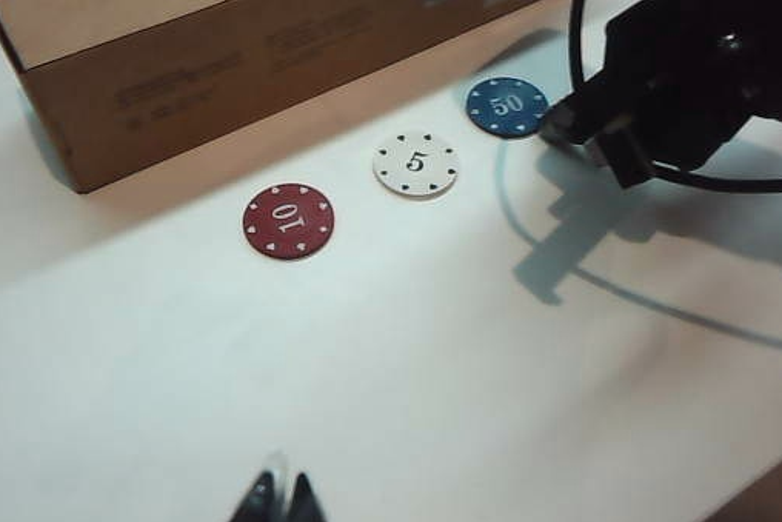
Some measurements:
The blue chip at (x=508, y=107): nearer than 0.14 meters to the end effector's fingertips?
No
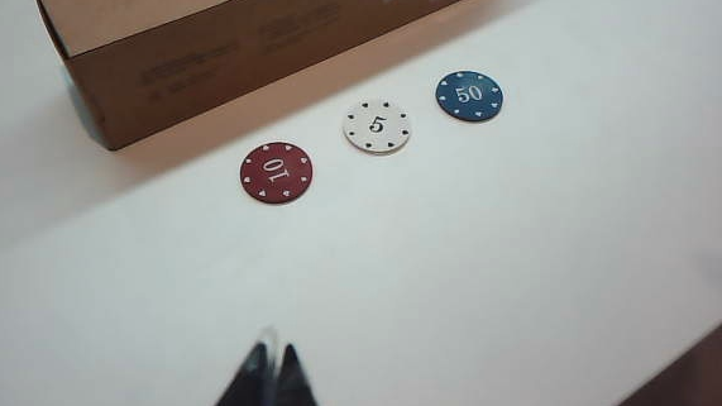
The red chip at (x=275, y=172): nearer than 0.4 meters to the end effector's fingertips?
Yes
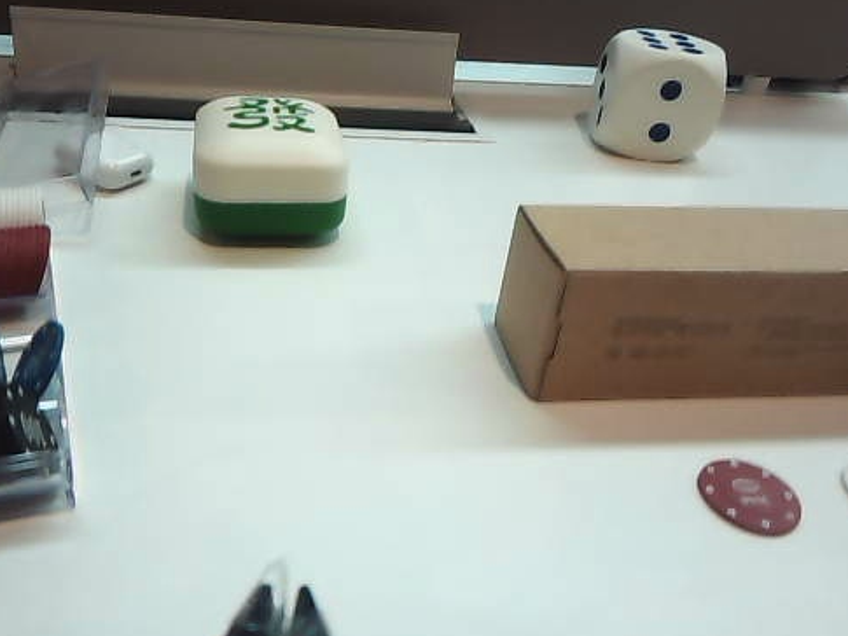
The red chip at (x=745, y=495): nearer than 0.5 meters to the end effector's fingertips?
Yes
